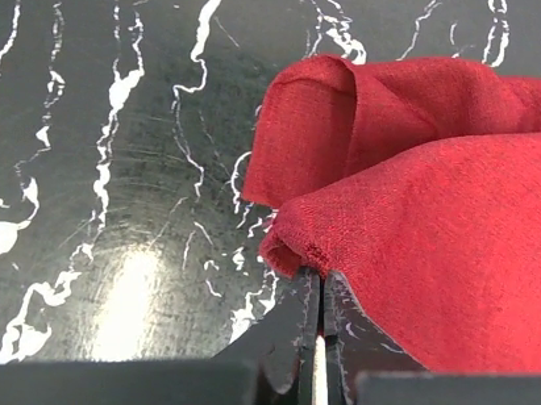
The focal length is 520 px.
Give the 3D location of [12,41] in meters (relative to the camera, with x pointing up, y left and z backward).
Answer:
(0.094, 0.150, -0.321)

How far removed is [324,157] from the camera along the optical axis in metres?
0.31

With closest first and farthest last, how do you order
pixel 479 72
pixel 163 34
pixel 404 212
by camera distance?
1. pixel 404 212
2. pixel 479 72
3. pixel 163 34

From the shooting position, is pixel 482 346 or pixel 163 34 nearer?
pixel 482 346

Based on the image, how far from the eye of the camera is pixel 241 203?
0.32 m

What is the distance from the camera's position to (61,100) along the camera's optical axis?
320mm

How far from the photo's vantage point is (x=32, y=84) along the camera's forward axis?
320mm

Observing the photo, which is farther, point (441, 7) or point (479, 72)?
point (441, 7)

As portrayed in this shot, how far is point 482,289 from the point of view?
0.26 meters

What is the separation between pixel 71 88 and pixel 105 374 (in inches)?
12.41

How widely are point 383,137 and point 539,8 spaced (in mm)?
168

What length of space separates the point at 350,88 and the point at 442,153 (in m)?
0.08

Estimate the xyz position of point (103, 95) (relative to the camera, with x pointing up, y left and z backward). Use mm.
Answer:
(64, 99, -322)

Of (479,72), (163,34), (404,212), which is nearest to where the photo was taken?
(404,212)

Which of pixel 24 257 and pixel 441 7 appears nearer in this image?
pixel 24 257

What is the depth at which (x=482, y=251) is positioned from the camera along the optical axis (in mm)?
258

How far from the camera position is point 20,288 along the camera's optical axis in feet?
1.01

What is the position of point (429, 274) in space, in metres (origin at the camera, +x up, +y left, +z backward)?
(-0.036, -0.079, -0.247)

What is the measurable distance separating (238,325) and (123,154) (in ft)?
0.41

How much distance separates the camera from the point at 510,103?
305 mm

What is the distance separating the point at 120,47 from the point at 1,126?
82 mm

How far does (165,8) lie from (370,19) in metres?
0.13

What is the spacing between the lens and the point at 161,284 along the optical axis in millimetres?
315
